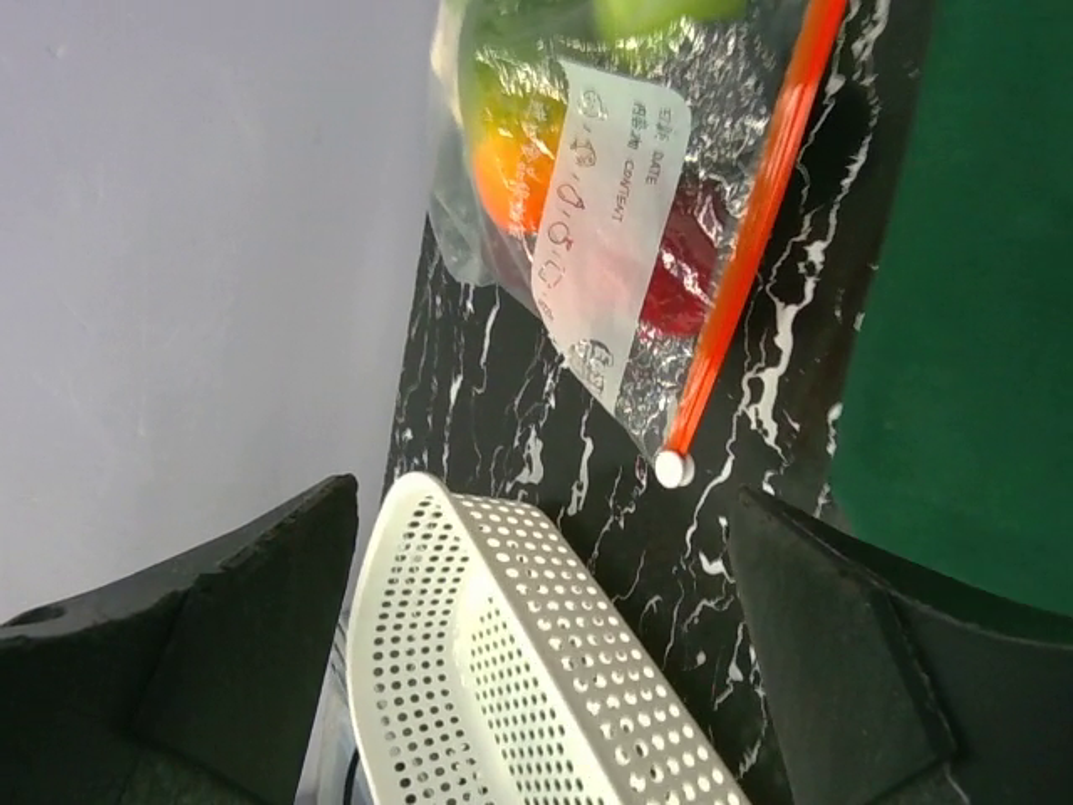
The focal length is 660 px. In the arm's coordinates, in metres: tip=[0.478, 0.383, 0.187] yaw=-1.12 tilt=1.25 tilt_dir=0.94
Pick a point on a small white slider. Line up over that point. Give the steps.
Small white slider: pixel (674, 468)
Spot straight below the gripper: (872, 490)
Offset right in the image ≈ -0.074 m
Offset up in the image ≈ 0.010 m
Image right, in the arm's axes = (cos(yaw), sin(yaw)) = (cos(-1.12), sin(-1.12)) = (0.436, -0.900)
Image up, in the arm's axes = (-sin(yaw), cos(yaw)) = (0.900, 0.436)
Move = offset right · image right + offset up · image up = -0.074 · (0.436, -0.900) + 0.010 · (0.900, 0.436) = (-0.023, 0.071) m
Target = tip + move = (0.478, 0.383) + (-0.023, 0.071) = (0.455, 0.454) m
Length of the move = √((-0.023)² + 0.071²) = 0.075 m
Already lined up (within 0.02 m)? 0.075 ≥ 0.02, so no
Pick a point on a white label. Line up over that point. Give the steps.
White label: pixel (612, 202)
Spot straight below the gripper: (872, 490)
Offset right in the image ≈ -0.069 m
Offset up in the image ≈ 0.118 m
Image right, in the arm's axes = (cos(yaw), sin(yaw)) = (cos(-1.12), sin(-1.12)) = (0.436, -0.900)
Image up, in the arm's axes = (-sin(yaw), cos(yaw)) = (0.900, 0.436)
Move = offset right · image right + offset up · image up = -0.069 · (0.436, -0.900) + 0.118 · (0.900, 0.436) = (0.076, 0.114) m
Target = tip + move = (0.478, 0.383) + (0.076, 0.114) = (0.554, 0.497) m
Length of the move = √(0.076² + 0.114²) = 0.137 m
Already lined up (within 0.02 m)? 0.137 ≥ 0.02, so no
